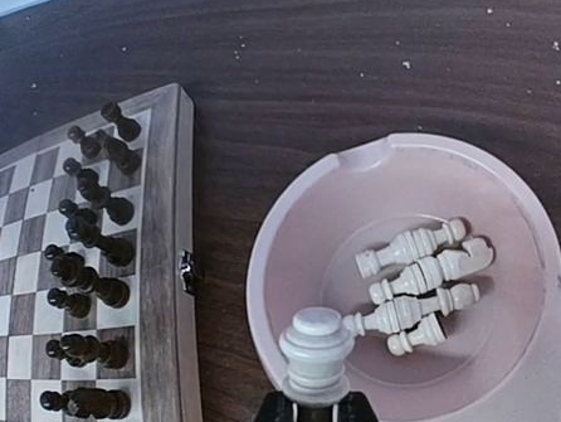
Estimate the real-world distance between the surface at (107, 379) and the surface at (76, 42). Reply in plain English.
~39.3 centimetres

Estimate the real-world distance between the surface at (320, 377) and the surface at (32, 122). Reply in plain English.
~43.4 centimetres

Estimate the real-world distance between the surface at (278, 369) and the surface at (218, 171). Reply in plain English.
~15.3 centimetres

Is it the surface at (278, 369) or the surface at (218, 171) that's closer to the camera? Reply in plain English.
I'd say the surface at (278, 369).

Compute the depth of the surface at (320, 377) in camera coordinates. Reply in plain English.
That's 8.4 centimetres.

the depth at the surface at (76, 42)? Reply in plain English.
Looks like 44.0 centimetres.

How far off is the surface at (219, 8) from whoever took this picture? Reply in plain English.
It's about 37.0 centimetres away.

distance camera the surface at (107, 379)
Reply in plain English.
Somewhere near 22.0 centimetres.

